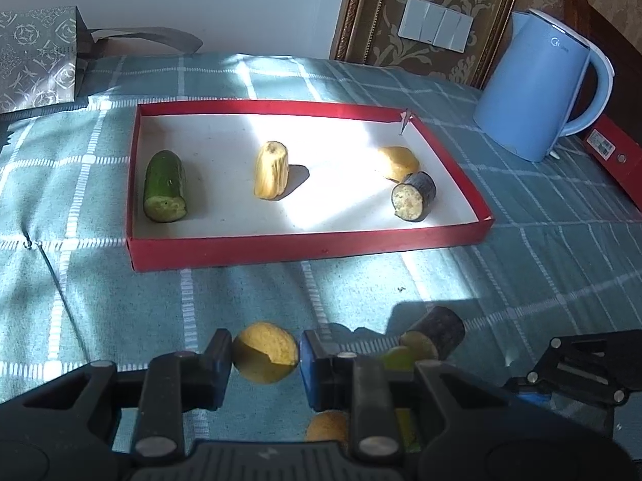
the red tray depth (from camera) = 32.6 cm
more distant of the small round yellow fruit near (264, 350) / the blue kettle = the blue kettle
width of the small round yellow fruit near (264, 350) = 2.5 cm
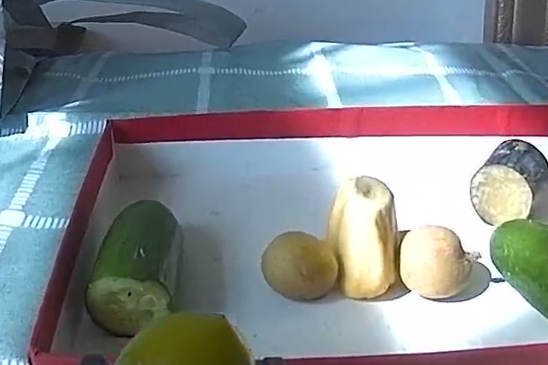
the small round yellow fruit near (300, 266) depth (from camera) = 25.6 cm
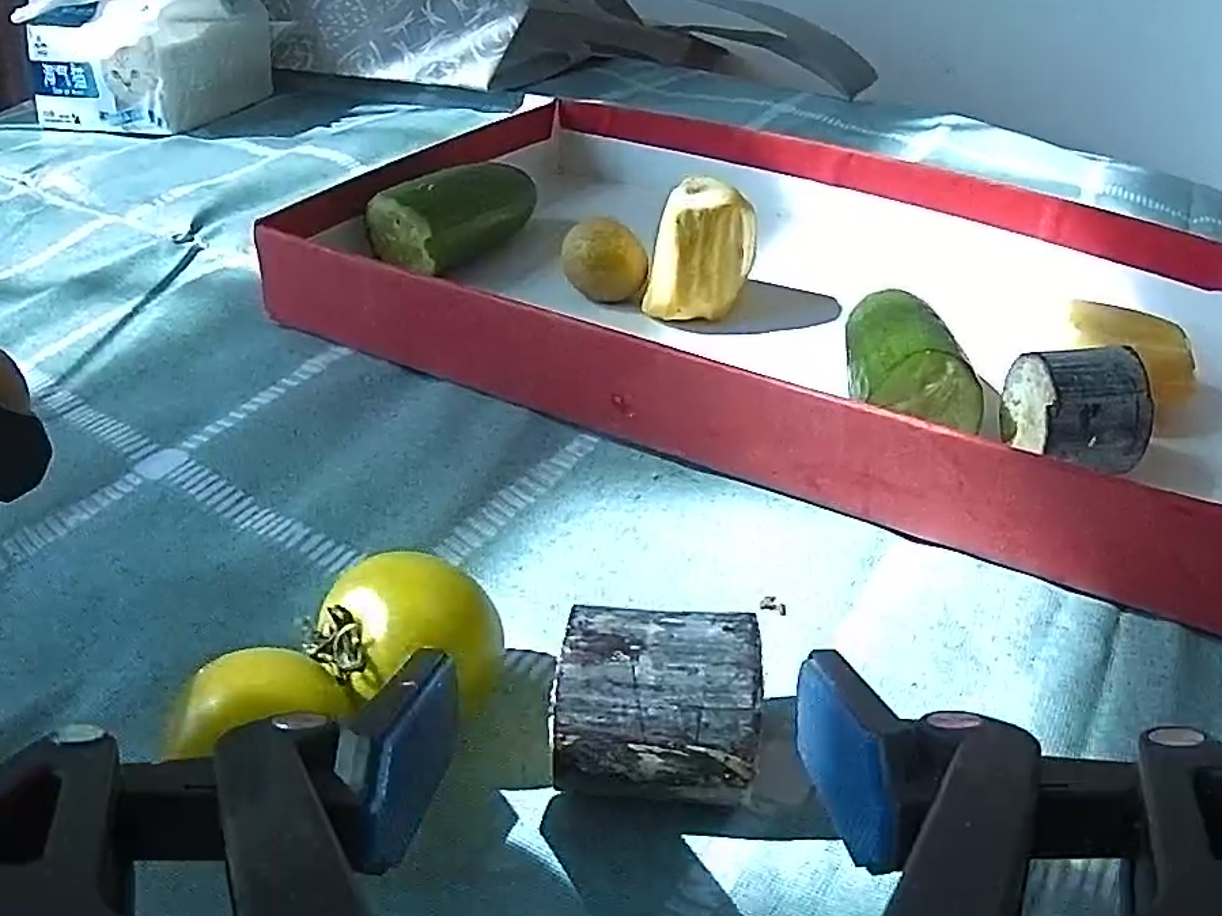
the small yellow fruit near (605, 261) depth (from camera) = 32.4 cm
